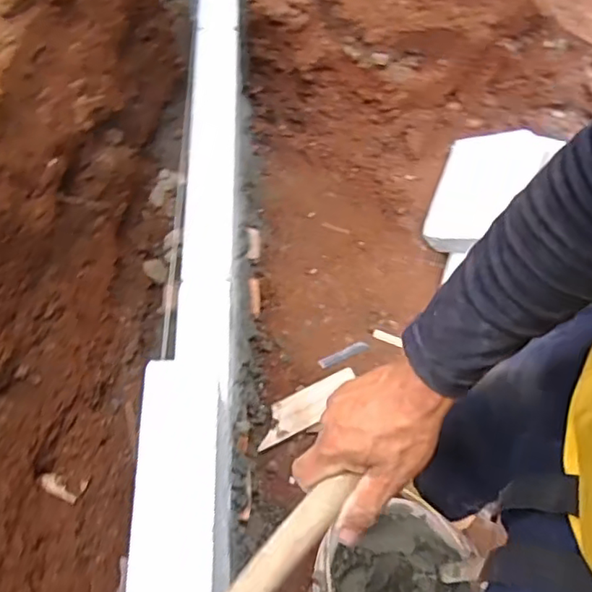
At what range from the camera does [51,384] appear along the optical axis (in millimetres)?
1005

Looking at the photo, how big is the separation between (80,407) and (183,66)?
0.957 metres

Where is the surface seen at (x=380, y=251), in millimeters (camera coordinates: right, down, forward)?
(219, -118, 1516)

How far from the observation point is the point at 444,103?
152.9 cm

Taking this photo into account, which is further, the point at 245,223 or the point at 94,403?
the point at 245,223

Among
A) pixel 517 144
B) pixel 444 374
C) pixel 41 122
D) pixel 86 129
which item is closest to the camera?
pixel 444 374

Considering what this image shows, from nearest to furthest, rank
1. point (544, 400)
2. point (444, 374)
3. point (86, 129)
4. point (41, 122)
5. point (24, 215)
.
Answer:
point (444, 374), point (544, 400), point (24, 215), point (41, 122), point (86, 129)

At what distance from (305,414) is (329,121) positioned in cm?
77.3

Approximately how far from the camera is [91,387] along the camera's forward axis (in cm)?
110.2

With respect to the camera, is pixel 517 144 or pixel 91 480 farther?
pixel 517 144

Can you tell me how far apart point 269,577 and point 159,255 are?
3.523ft

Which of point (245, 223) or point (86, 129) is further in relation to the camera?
point (245, 223)

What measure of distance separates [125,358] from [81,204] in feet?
1.213

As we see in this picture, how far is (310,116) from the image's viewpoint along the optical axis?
1569 mm

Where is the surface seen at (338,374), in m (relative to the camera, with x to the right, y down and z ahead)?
(0.096, 0.175, 1.347)

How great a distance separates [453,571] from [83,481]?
676 millimetres

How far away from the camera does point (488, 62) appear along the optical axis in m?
1.483

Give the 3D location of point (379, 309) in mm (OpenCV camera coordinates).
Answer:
(206, 29, 1466)

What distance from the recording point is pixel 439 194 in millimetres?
1491

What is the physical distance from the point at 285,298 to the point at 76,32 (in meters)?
0.751

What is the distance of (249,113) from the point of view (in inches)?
64.12

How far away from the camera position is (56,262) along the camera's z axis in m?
0.996

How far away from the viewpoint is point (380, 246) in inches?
59.70
